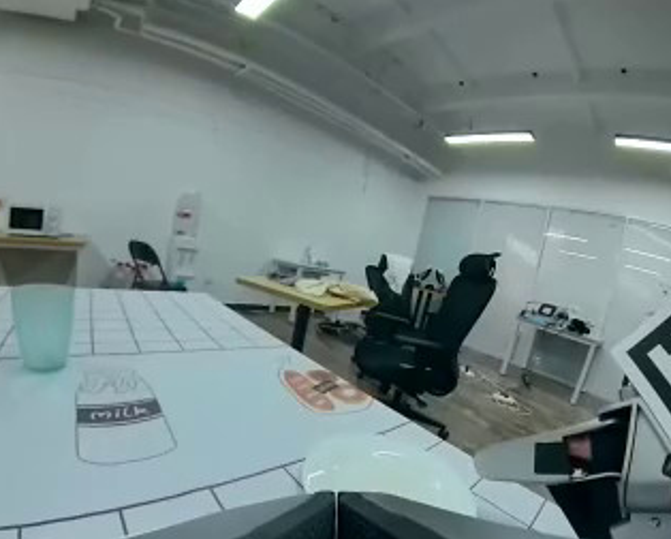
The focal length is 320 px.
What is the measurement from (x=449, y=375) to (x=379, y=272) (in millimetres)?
1536

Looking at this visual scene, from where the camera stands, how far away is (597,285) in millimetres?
3595

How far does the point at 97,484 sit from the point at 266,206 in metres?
4.067

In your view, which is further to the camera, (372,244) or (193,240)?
(372,244)

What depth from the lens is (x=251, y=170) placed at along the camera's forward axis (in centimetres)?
389.9

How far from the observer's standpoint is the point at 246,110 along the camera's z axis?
377.3 centimetres

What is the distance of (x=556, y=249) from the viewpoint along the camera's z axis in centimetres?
408.7

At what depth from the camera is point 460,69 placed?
3.965m

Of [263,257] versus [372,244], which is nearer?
[263,257]

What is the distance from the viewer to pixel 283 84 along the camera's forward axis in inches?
138.96

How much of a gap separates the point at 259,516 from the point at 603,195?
529.8cm

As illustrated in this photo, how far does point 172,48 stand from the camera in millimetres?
3133

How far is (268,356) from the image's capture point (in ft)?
1.755

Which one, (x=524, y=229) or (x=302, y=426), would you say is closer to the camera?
(x=302, y=426)

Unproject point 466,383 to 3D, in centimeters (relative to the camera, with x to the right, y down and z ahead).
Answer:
(140.0, 117.2, 311.5)

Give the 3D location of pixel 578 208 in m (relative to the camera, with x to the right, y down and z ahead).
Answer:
(3.335, -0.966, 3.947)

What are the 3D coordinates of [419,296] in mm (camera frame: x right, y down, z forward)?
(1271, 383, 4780)

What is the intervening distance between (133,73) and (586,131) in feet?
18.829

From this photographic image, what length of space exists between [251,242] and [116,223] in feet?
5.123

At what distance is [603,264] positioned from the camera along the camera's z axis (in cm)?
358.6

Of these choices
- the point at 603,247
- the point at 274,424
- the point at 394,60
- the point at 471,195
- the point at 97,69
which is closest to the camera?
the point at 274,424

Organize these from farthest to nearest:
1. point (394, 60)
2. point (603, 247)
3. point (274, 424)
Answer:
1. point (394, 60)
2. point (603, 247)
3. point (274, 424)

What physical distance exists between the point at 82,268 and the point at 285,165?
265.2cm
